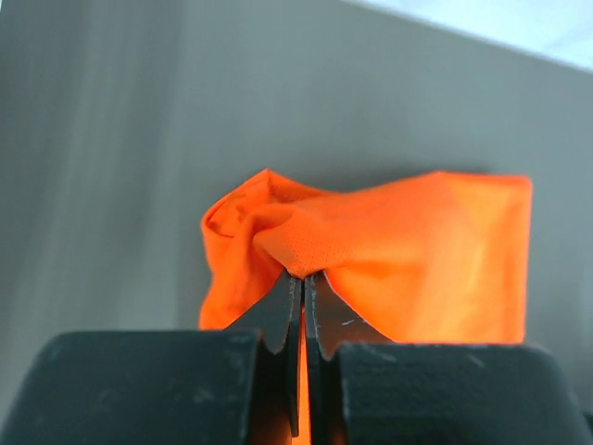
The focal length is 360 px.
What's the distance between the gripper's fingertips and the orange cloth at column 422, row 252?
1: 16.7cm
2: 1.9cm
3: 3.9cm
4: 8.0cm
4
